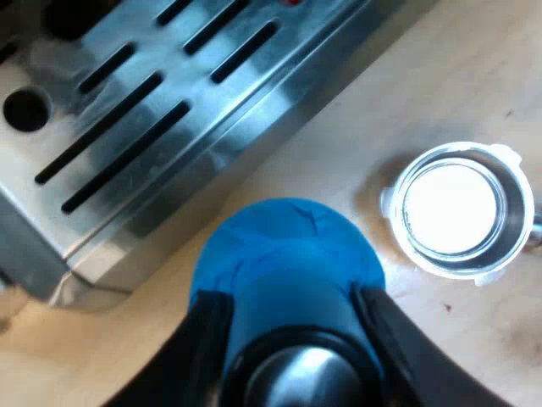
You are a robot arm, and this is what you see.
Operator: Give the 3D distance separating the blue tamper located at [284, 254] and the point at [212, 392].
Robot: A straight line from the blue tamper located at [284, 254] to the point at [212, 392] would be 3.4 centimetres long.
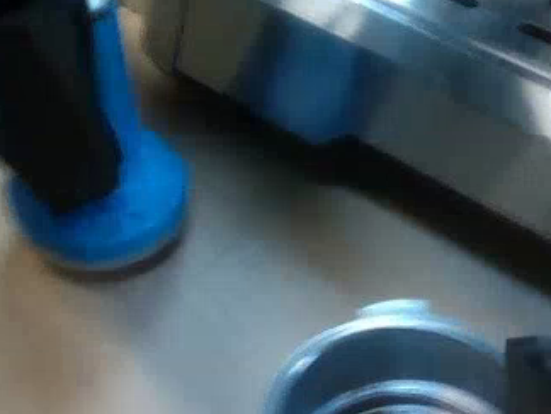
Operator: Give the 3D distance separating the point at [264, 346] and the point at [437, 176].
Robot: A straight line from the point at [264, 346] to the point at [437, 176] would be 6.4 centimetres long.
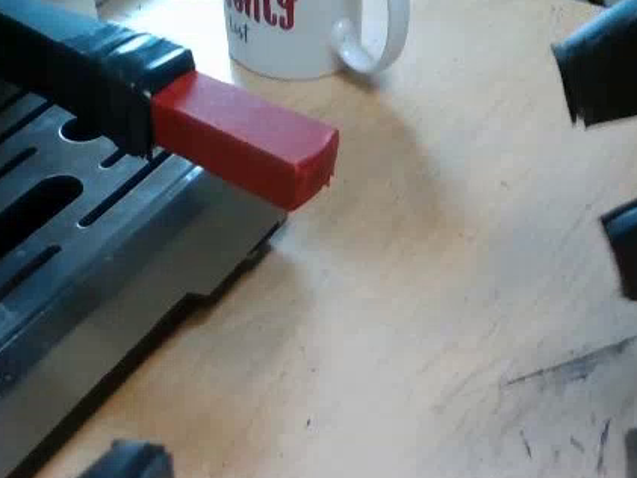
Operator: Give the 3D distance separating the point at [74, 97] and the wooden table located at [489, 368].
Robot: A straight line from the point at [74, 97] to the wooden table located at [489, 368] would be 20.2 centimetres long.
